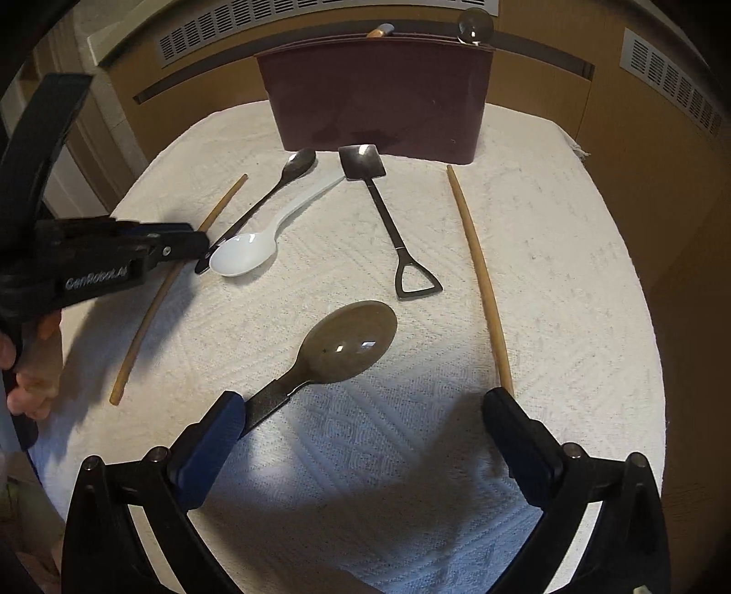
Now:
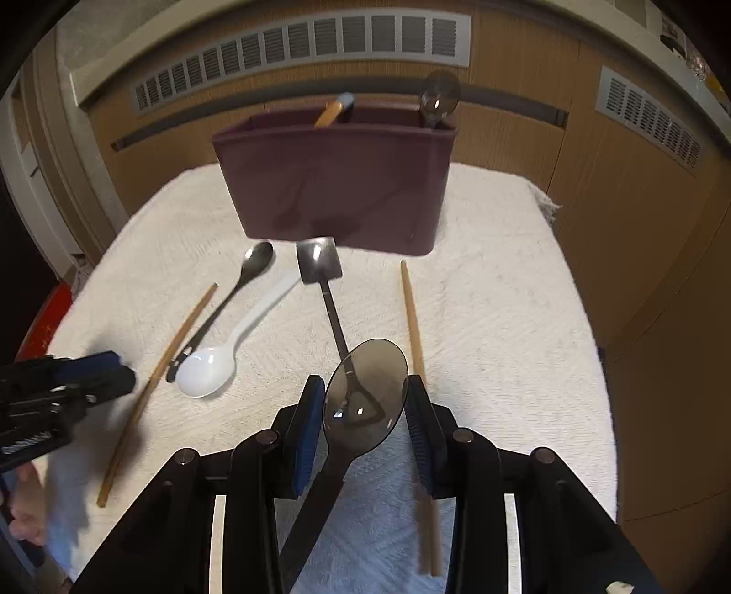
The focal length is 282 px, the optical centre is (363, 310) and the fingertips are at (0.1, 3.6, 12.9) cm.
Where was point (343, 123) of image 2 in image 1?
[391, 37]
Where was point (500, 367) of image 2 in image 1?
[549, 259]
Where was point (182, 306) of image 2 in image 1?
[218, 207]
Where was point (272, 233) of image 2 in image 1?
[311, 145]
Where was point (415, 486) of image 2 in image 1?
[479, 371]
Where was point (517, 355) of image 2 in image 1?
[564, 253]
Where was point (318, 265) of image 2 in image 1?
[362, 164]
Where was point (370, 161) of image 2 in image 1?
[416, 71]
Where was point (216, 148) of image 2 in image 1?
[260, 62]
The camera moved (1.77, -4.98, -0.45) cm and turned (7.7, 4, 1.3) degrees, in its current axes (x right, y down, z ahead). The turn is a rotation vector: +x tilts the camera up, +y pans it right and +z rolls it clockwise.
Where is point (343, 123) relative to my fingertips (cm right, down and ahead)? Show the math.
Match in image 1: (391, 37)
Lens distortion: too large to triangulate
Depth ≈ 20.3 cm
Right of the camera ≈ -1.7 cm
Down from the camera ≈ -16.0 cm
Offset = (right, down, depth) − fingertips = (-1.7, -16.0, 20.3) − (0.1, 3.6, 12.9) = (-1.8, -19.6, 7.4) cm
Between the fingers? no
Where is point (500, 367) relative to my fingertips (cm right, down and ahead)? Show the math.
Match in image 1: (549, 259)
Lens distortion: too large to triangulate
Depth ≈ 15.9 cm
Right of the camera ≈ 8.6 cm
Down from the camera ≈ 3.6 cm
Offset = (right, down, depth) − fingertips = (8.6, 3.6, 15.9) − (0.1, 3.6, 12.9) = (8.5, 0.0, 3.0) cm
Between the fingers? no
